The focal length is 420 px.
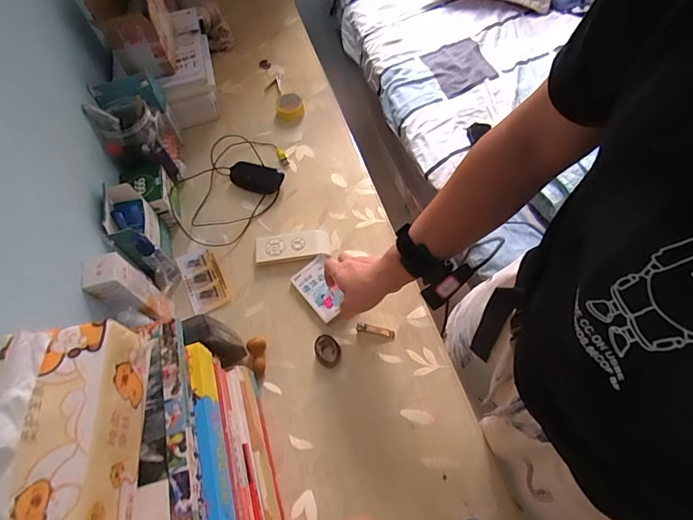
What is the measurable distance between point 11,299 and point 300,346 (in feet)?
3.129

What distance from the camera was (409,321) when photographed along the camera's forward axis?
0.659 meters

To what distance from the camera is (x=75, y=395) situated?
28.7 cm

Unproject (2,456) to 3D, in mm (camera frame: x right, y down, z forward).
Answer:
(-208, 119, 254)

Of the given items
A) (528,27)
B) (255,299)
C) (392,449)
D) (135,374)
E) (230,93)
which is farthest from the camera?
(528,27)

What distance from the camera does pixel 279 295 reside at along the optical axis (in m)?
0.701

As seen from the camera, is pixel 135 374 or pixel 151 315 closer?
pixel 135 374

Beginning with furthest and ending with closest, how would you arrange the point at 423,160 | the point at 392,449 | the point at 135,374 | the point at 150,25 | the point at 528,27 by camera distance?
the point at 528,27
the point at 423,160
the point at 150,25
the point at 392,449
the point at 135,374

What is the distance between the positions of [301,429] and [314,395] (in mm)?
49

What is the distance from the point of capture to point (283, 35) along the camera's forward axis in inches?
42.72

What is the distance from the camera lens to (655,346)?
0.253 metres

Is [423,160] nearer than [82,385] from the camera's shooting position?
No

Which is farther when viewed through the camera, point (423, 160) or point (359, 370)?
point (423, 160)

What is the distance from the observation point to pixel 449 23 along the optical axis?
55.20 inches

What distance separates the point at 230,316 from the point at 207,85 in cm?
48.8

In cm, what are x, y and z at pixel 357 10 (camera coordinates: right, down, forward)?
(4.1, -90.1, 152.3)

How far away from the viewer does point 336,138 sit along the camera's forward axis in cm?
87.4

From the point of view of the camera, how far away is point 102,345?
1.025ft

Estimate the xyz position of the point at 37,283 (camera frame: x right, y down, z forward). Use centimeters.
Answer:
(-85.0, 6.3, 115.7)

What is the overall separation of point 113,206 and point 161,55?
0.345 metres

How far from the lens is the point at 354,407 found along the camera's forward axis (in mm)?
596

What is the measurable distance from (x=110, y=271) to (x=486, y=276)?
2.446ft

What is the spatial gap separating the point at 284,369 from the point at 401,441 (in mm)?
198
